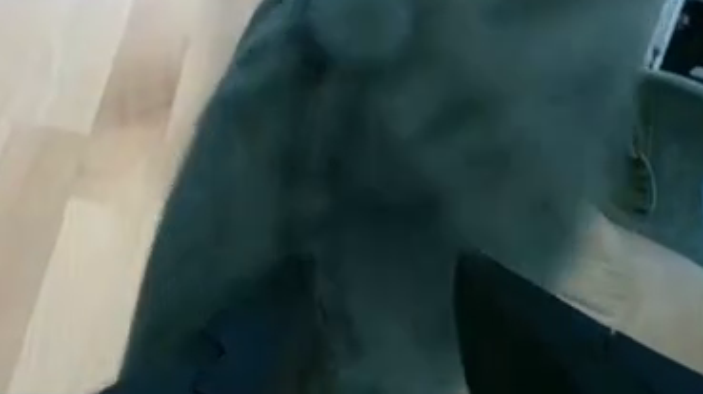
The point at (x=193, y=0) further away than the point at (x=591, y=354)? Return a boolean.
True
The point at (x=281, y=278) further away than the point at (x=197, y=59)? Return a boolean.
False
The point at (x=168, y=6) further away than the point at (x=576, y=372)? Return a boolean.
True
